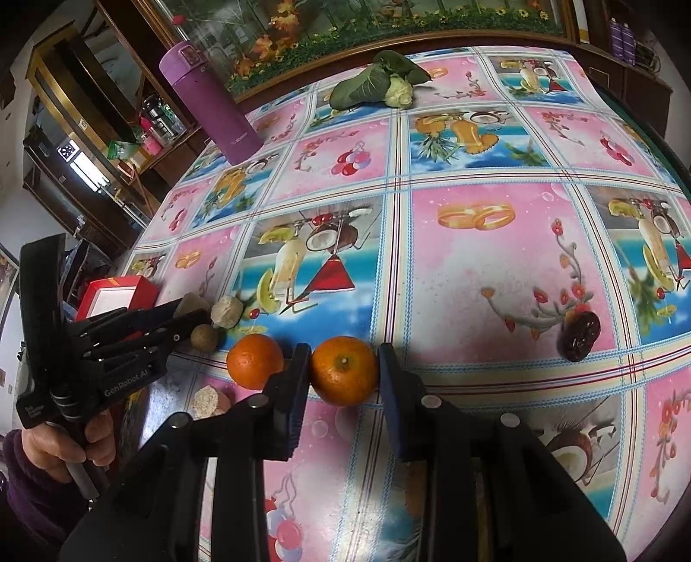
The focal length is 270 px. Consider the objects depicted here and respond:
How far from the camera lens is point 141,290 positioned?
242mm

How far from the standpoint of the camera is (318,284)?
178 mm

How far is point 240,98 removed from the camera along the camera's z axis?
3.400 feet

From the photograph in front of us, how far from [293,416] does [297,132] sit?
15.10 inches

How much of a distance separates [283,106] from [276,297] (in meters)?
0.411

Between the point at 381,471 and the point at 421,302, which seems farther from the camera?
the point at 421,302

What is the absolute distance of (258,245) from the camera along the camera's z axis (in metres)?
0.226

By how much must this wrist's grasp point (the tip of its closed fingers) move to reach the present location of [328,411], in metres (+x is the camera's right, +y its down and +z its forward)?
(-0.008, 0.031, 0.002)

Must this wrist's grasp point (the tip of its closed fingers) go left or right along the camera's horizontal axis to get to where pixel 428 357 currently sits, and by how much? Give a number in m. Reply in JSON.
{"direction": "right", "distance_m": 0.042}

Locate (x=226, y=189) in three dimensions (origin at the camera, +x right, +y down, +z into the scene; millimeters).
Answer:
(-163, -135, 331)

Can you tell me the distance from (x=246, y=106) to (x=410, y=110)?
48.00 inches

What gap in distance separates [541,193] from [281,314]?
0.208m

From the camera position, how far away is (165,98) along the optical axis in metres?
0.991

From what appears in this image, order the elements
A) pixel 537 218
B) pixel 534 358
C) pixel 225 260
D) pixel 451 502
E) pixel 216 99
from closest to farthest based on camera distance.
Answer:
pixel 451 502 → pixel 534 358 → pixel 537 218 → pixel 225 260 → pixel 216 99

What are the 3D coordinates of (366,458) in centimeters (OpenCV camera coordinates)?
(1.2, 8.5, 11.1)

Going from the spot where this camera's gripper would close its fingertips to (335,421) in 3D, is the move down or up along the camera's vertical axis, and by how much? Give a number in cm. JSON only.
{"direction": "down", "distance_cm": 3.5}

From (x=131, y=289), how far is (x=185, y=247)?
115 mm

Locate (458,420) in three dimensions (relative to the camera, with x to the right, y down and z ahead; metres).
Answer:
(0.033, 0.039, 0.064)

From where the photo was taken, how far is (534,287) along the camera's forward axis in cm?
12.0

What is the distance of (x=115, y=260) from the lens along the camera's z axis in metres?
2.978

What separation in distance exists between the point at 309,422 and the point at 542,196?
0.701 ft

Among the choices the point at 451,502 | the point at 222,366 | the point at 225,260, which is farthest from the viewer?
the point at 225,260

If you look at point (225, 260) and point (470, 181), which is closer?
point (470, 181)

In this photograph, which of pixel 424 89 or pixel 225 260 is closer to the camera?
pixel 225 260

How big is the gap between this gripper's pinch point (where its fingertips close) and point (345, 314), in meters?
0.035

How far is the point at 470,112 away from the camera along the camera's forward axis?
0.226 m

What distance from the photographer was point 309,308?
0.171 metres
